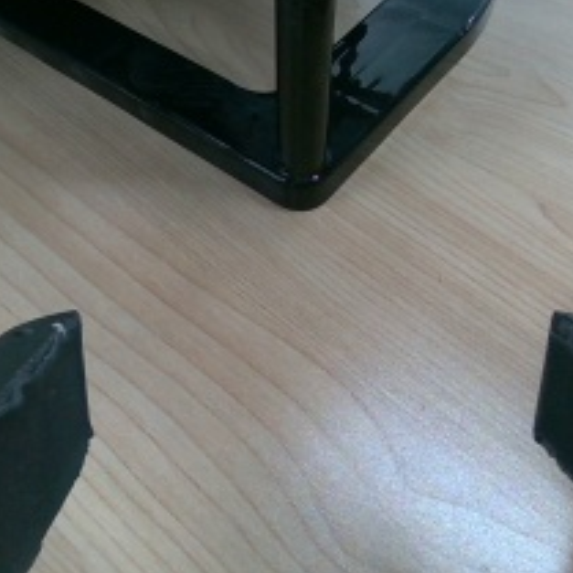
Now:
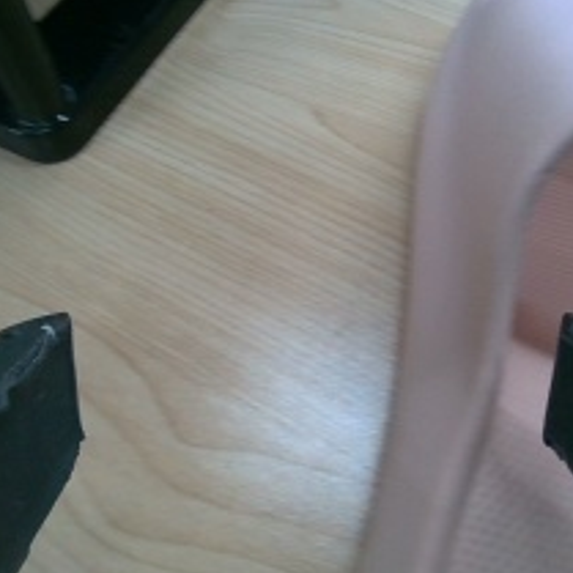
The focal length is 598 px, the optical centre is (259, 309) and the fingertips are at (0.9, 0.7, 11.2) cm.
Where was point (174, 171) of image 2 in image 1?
[406, 237]
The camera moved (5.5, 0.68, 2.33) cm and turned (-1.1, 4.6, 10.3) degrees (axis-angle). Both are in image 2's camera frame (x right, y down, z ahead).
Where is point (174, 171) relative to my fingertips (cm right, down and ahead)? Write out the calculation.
Same point in image 1: (406, 237)
Lens distortion: small
Without the rotation = (406, 237) rotated by (1.1, -4.6, -10.3) degrees = (341, 206)
Disparity in x = 341 − 174 = 167 px
Pixels from centre = 341 − 259 = 82 px
Depth = (focal length × move right − pixels from centre × move ahead) ÷ disparity = (598 × 5.5 − 82 × 2.33) ÷ 167 = (3289 − 191.06) ÷ 167 = 3097.94 ÷ 167 = 18.6 cm
Right of the camera = (x − centre x) × depth ÷ focal length = (174 − 259) × 18.6 ÷ 598 = -2.6 cm
Down from the camera = (y − centre y) × depth ÷ focal length = (171 − 309) × 18.6 ÷ 598 = -4.3 cm
Offset = (right, down, depth) − fingertips = (-2.6, -4.3, 18.6) − (0.9, 0.7, 11.2) = (-3.5, -5.0, 7.4) cm
Would closing now pinch that exact spot? no
